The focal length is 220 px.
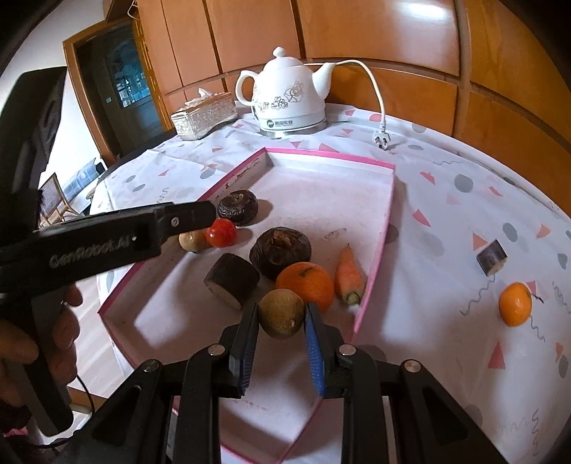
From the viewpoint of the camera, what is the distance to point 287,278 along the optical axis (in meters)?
0.14

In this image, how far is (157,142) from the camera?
64.6cm

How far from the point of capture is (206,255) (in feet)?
0.68

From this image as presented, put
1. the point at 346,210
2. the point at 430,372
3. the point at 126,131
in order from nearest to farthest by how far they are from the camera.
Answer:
the point at 430,372, the point at 346,210, the point at 126,131

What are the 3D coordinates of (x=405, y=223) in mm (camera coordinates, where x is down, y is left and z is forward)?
(-26, -129, 200)

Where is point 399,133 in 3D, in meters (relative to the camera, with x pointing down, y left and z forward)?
(-0.233, -0.241, 0.351)

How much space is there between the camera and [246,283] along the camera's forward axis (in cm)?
14.9

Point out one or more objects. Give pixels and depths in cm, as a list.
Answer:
- brownish kiwi (281, 313): 11.0 cm

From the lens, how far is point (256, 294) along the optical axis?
0.17 m

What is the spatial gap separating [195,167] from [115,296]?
11.60 inches

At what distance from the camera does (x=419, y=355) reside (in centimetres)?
11.9

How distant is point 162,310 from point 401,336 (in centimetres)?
19.7

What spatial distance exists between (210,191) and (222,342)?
19.4 cm

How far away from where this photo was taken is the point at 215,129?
21.61 inches

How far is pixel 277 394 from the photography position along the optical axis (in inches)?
4.66

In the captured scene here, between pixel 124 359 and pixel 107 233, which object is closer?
pixel 107 233

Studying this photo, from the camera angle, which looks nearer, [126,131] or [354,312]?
[354,312]

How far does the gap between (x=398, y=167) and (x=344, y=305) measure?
22.4cm
